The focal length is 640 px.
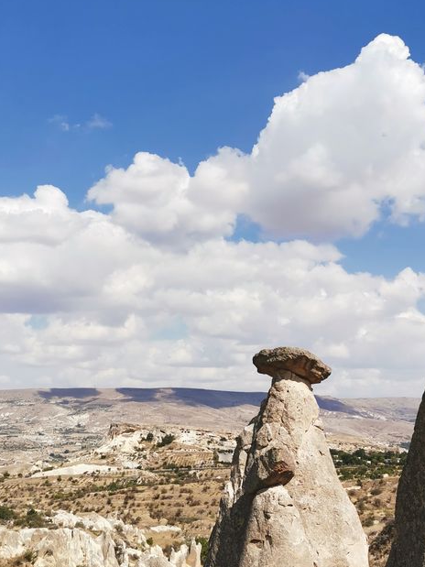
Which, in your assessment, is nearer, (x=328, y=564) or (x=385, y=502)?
(x=328, y=564)

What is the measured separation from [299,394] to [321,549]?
97.9 inches

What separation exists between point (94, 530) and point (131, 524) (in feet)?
18.0

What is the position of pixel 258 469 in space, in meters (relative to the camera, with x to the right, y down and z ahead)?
(0.74, 2.99, 10.22)

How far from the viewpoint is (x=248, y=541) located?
9.55 meters

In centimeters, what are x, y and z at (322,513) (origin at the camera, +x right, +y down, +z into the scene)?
(186, 389, 1073)

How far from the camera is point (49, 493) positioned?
227ft

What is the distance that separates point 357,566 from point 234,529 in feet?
7.06

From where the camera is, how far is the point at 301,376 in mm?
10994

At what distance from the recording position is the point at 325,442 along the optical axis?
1152 cm

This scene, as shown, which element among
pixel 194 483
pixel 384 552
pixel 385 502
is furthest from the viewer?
pixel 194 483

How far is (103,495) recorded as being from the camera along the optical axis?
64.3 metres

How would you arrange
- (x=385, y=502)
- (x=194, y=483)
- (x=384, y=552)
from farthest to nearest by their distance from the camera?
(x=194, y=483) > (x=385, y=502) > (x=384, y=552)

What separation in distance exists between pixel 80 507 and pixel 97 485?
13.6 metres

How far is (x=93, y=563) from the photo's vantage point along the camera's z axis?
120ft

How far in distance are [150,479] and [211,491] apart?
14.6m

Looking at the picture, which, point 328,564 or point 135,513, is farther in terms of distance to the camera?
point 135,513

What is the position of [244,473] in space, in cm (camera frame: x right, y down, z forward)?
(55, 329, 1103)

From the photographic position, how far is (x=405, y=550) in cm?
695

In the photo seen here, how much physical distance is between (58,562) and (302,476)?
3351cm

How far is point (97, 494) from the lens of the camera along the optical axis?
65.5 metres

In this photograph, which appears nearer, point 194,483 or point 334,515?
point 334,515

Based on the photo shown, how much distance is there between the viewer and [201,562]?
3257cm
